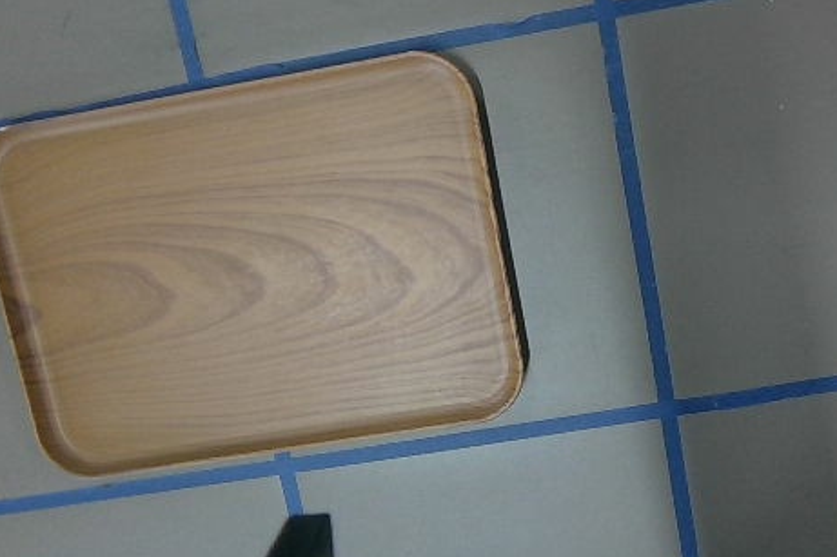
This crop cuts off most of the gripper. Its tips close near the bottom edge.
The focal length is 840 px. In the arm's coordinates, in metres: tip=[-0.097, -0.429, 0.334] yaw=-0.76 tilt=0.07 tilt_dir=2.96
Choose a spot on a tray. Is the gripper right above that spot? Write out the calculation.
Tray: at (249, 265)
Spot straight below the gripper: (574, 244)
Gap right in the image ≈ -0.196 m
Gap up in the image ≈ -0.013 m
Image right, in the arm's axes = (cos(yaw), sin(yaw)) = (cos(-0.76), sin(-0.76)) = (0.725, -0.689)
Image up, in the arm's axes = (-sin(yaw), cos(yaw)) = (0.689, 0.725)
Move = gap right × image right + gap up × image up = -0.196 × (0.725, -0.689) + (-0.013) × (0.689, 0.725) = (-0.151, 0.126) m
Target = tip + move = (-0.097, -0.429) + (-0.151, 0.126) = (-0.248, -0.303) m
Distance to move = √((-0.151)² + 0.126²) = 0.197 m
Lined up (within 0.02 m)? 0.197 ≥ 0.02, so no
